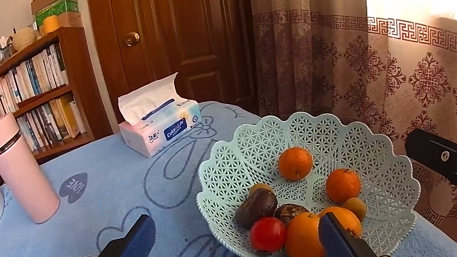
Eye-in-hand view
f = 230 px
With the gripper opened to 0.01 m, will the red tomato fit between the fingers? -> no
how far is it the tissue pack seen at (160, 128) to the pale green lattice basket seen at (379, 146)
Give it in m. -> 0.315
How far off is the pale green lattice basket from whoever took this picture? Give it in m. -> 0.227
